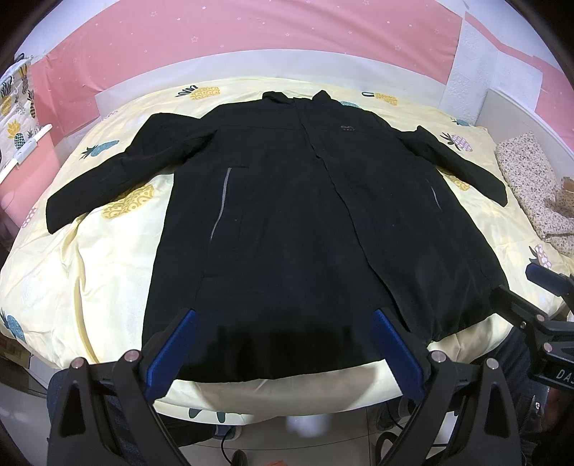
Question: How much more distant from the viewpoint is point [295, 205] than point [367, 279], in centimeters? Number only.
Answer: 6.2

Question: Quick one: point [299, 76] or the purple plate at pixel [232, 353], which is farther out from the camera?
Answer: No purple plate visible

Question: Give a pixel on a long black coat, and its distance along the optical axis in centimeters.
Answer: [305, 222], 25.1 cm

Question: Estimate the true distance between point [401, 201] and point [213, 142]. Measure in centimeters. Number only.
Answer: 34.9

